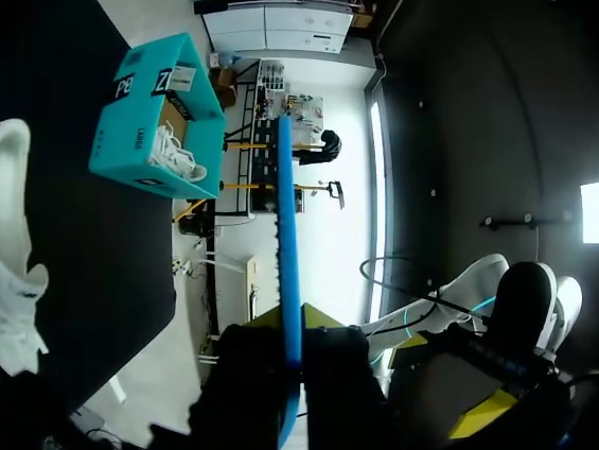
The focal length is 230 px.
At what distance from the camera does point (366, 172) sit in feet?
10.970

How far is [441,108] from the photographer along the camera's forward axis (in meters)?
2.515

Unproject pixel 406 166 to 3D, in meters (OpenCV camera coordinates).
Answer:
(1.675, -0.915, 3.123)

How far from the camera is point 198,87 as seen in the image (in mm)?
471

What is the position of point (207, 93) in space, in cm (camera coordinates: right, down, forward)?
(-25.4, -36.6, 50.7)

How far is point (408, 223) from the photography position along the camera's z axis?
121.79 inches

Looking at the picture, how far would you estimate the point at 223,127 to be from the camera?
0.655 metres

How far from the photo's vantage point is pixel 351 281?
324.1cm

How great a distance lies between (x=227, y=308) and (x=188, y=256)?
1188 millimetres

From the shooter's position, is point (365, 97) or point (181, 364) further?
point (365, 97)

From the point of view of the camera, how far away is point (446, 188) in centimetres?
263.2

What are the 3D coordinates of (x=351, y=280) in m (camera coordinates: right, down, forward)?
(0.787, 0.837, 3.241)

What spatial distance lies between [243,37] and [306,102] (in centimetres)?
151.5

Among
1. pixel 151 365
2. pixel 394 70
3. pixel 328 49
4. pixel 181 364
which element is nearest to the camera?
pixel 151 365

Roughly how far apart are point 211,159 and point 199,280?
2.558 meters

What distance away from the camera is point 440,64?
88.26 inches

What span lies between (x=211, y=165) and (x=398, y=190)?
3.038m

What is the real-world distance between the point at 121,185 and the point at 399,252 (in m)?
3.337

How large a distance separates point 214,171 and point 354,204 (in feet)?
9.374

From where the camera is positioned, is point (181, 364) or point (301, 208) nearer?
point (181, 364)

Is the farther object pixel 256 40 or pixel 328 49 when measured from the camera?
pixel 328 49

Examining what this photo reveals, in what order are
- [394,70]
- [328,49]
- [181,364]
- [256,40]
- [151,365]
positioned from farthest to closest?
[394,70], [328,49], [256,40], [181,364], [151,365]

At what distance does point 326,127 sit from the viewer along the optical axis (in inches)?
129.84
